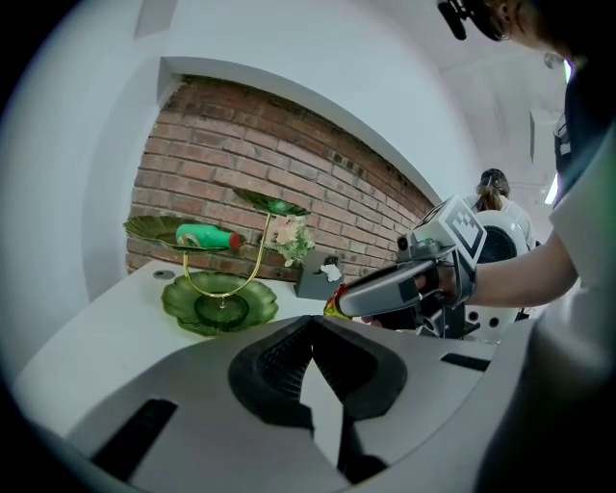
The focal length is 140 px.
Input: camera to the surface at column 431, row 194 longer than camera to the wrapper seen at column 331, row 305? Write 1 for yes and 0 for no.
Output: 1
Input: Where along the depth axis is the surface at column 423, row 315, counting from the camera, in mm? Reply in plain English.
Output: Looking through the camera, the surface at column 423, row 315 is about 135 mm away.
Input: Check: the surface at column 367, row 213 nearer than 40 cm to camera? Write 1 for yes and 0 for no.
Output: 0
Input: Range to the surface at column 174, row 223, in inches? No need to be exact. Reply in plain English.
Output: The camera sees the surface at column 174, row 223 at a depth of 9 in.
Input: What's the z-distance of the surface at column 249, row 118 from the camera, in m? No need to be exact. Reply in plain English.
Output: In camera coordinates, the surface at column 249, row 118 has a depth of 0.40 m.
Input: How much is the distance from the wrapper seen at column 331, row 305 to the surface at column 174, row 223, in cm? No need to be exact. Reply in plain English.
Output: The estimated distance from the surface at column 174, row 223 to the wrapper seen at column 331, row 305 is 33 cm.
